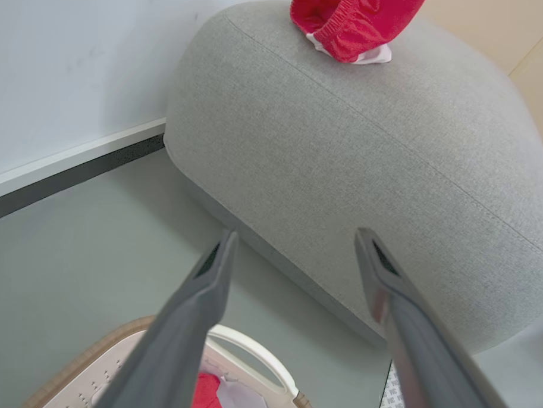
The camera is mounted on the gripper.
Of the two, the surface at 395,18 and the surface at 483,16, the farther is the surface at 483,16.
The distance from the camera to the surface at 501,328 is 12 inches.
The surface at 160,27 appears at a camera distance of 18 inches.
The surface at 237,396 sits 12 inches from the camera.
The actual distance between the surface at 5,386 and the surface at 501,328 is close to 22 inches.
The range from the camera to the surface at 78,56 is 15 inches.
